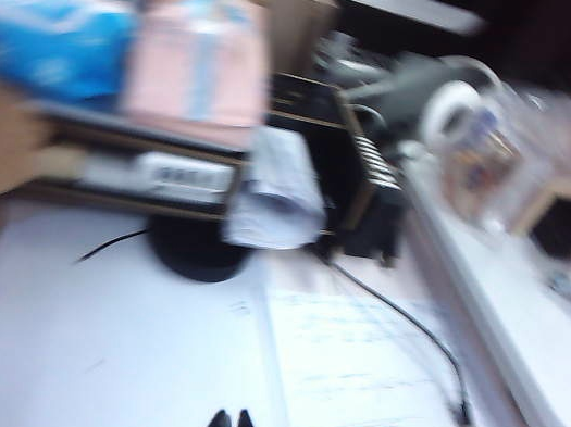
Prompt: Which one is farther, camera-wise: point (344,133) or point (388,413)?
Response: point (344,133)

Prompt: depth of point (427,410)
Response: 419 mm

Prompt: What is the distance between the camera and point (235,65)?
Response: 409 mm

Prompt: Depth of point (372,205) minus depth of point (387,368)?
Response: 73 mm

